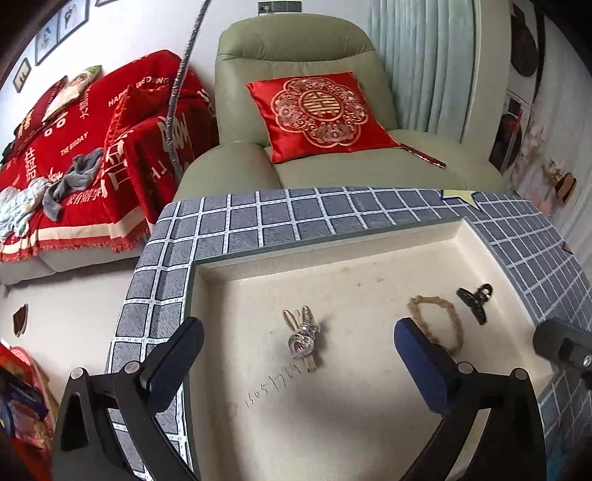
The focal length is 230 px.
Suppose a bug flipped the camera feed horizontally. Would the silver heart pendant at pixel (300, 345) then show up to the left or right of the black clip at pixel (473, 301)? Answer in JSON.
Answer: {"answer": "right"}
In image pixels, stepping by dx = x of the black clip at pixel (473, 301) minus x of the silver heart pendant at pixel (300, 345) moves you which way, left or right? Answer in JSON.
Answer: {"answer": "right"}
